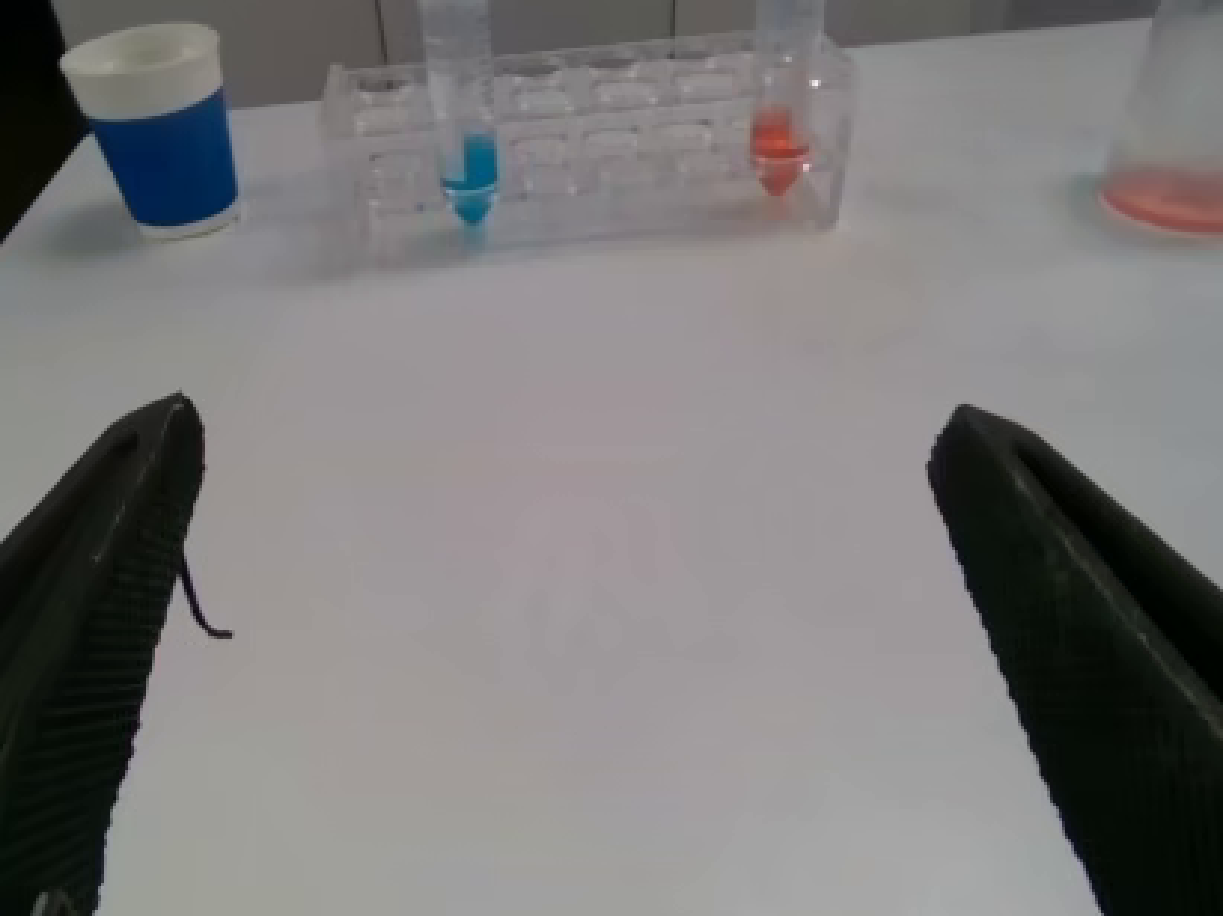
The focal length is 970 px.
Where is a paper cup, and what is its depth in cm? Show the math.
Pixel: (159, 156)
Edge pixels: (136, 29), (162, 236)
Size in the image = sqrt((162 - 136)**2 + (236 - 29)**2) = 209 px
True size ~ 10.5 cm
Depth = focal length * true size / size in the image = 970 * 10.5 / 209 = 48.7 cm
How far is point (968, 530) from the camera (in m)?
0.108
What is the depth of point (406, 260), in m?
0.467
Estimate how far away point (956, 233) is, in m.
0.444
